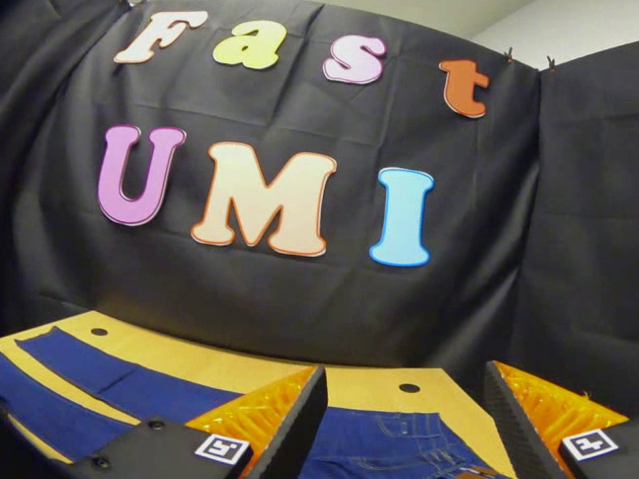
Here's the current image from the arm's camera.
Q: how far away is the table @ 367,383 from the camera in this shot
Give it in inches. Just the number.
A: 28.6
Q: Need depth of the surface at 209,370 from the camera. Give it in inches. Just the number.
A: 27.1
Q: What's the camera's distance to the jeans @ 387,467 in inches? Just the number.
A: 14.5
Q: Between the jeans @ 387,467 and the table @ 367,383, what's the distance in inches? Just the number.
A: 14.2
